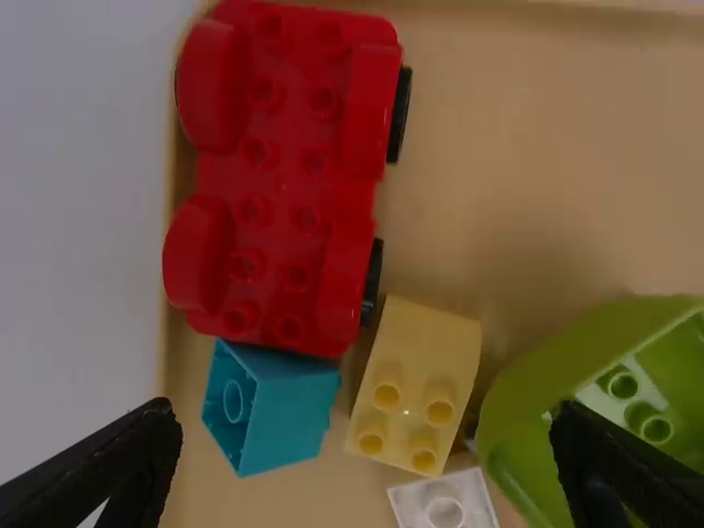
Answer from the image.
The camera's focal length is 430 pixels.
**Question:** Which way along the image's horizontal axis does the blue block at (270, 398) need to go to meet the pale yellow block at (424, 360)? Reply with left or right.
**Answer:** right

**Question:** Quick one: the blue block at (270, 398) narrower than 0.031 metres? (Y/N)
**Answer:** N

**Question:** Is the pale yellow block at (424, 360) too wide for the robot's fingers, which open to 0.07 metres? (Y/N)
**Answer:** N

